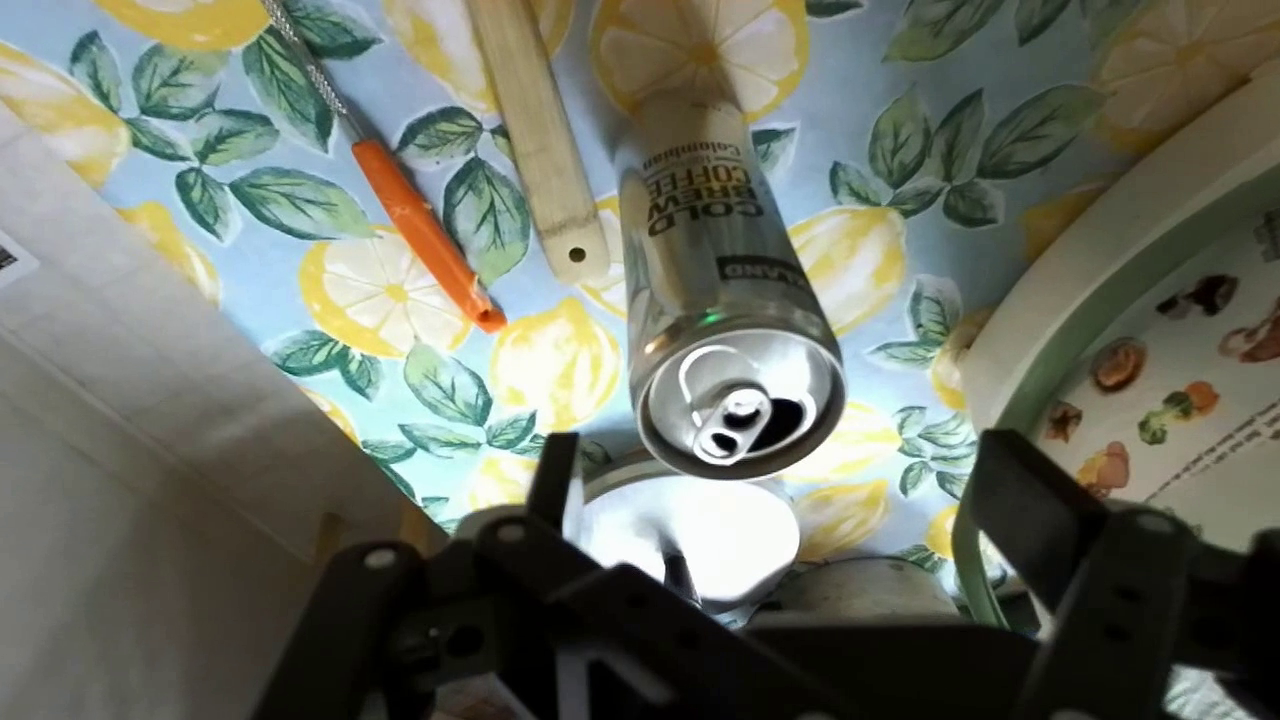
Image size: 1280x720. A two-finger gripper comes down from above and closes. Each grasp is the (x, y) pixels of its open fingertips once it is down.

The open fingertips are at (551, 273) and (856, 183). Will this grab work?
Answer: No

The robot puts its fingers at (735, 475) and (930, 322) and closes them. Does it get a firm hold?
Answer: No

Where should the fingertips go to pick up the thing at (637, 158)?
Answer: [[594, 370], [863, 309]]

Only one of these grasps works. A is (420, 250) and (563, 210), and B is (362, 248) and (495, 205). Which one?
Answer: B

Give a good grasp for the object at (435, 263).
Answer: [[373, 220], [454, 189]]

